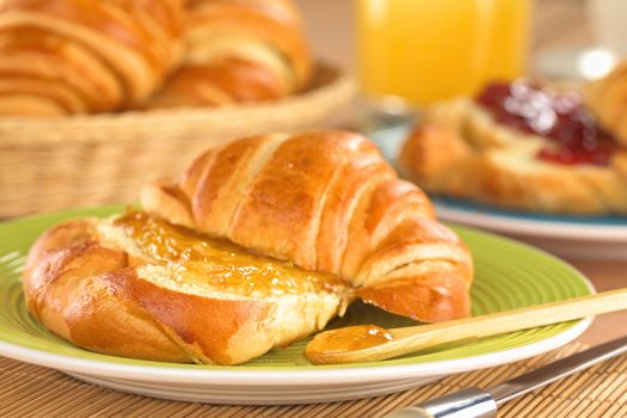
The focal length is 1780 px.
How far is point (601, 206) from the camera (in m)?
0.801
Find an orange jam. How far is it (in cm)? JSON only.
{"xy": [219, 262], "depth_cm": 60.0}
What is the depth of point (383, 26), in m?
1.130
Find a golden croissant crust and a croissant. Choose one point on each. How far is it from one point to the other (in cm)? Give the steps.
Golden croissant crust: pixel (325, 216), depth ≈ 61.5 cm
Croissant: pixel (263, 264), depth ≈ 60.4 cm
Difference across the image ≈ 2.7 cm
Depth difference = 61.5 - 60.4 = 1.1 cm
Straight-line distance = √(difference across the image² + depth difference²) = √(2.7² + 1.1²) = 2.9 cm
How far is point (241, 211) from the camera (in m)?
0.616
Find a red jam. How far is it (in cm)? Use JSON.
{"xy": [549, 121], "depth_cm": 86.0}
